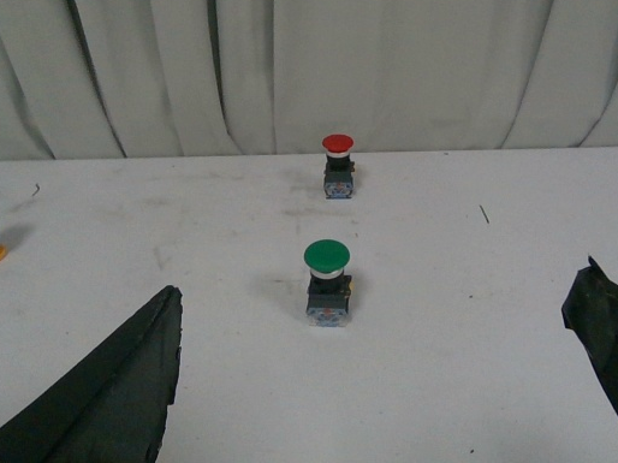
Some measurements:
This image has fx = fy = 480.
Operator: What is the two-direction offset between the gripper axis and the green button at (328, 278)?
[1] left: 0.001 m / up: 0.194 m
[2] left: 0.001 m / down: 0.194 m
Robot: 2
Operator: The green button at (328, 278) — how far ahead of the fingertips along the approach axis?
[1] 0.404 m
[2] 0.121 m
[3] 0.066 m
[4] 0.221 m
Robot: 4
